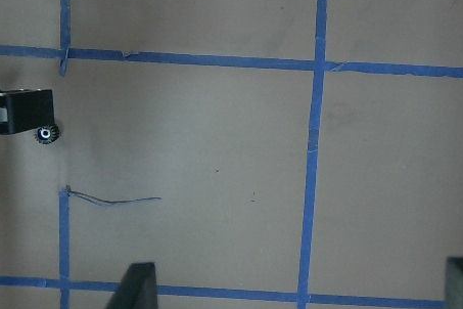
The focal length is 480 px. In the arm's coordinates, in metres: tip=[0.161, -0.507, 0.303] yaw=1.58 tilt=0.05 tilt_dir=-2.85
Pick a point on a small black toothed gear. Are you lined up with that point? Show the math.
Small black toothed gear: pixel (46, 139)
Where the gripper would land: (280, 137)
Gap right in the picture ≈ -0.229 m
Gap up in the picture ≈ 0.003 m
Picture right, in the arm's axes = (cos(yaw), sin(yaw)) = (cos(1.58), sin(1.58)) = (-0.009, 1.000)
Picture up, in the arm's axes = (-sin(yaw), cos(yaw)) = (-1.000, -0.009)
Move = gap right · picture right + gap up · picture up = -0.229 · (-0.009, 1.000) + 0.003 · (-1.000, -0.009) = (-0.001, -0.229) m
Goal = tip + move = (0.161, -0.507) + (-0.001, -0.229) = (0.160, -0.736) m
Distance to move = √((-0.001)² + (-0.229)²) = 0.229 m
Lined up (within 0.02 m)? 0.229 ≥ 0.02, so no
